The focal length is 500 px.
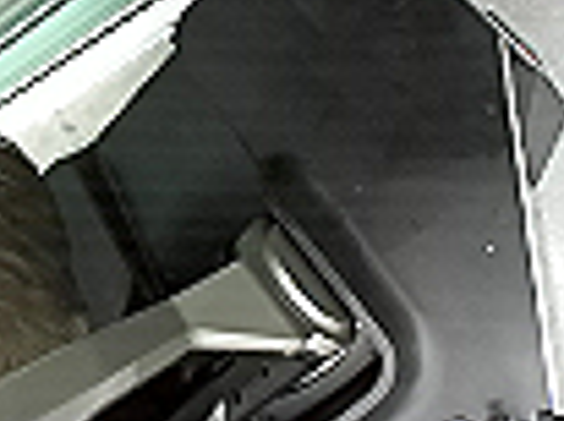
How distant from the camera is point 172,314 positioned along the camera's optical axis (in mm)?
298

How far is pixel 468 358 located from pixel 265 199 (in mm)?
211

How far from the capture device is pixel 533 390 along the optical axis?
1.160ft

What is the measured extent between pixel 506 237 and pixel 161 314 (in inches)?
9.99

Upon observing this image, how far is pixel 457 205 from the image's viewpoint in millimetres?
383

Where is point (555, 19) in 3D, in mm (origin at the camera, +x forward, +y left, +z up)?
(624, -361, 253)

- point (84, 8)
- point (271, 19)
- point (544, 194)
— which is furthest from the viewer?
point (84, 8)

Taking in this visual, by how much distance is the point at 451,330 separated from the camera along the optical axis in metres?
0.379

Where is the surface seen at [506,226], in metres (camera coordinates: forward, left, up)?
(0.367, -0.171, -0.013)

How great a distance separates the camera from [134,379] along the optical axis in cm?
24.3

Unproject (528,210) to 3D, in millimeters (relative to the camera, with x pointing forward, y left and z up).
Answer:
(362, -186, 0)

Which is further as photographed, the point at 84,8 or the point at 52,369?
the point at 84,8

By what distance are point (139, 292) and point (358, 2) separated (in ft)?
1.208

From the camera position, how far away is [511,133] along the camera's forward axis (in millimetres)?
371

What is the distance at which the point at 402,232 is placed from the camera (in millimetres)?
398

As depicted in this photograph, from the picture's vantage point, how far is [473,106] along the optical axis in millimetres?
383

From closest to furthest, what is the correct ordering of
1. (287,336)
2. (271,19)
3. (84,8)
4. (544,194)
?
(287,336)
(271,19)
(544,194)
(84,8)

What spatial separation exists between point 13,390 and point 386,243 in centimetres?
27.5

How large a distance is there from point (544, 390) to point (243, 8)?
425 mm

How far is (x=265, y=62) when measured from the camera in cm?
47.5

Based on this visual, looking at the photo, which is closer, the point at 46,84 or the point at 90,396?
the point at 90,396

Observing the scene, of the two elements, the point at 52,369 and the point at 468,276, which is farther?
the point at 468,276

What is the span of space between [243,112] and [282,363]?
24.9 cm
